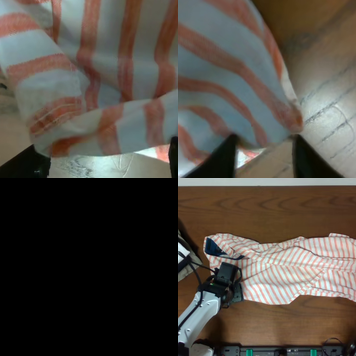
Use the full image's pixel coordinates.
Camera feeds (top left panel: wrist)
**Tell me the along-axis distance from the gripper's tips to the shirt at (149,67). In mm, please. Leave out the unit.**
23

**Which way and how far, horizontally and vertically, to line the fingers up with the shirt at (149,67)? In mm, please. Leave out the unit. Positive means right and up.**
[25, 37]

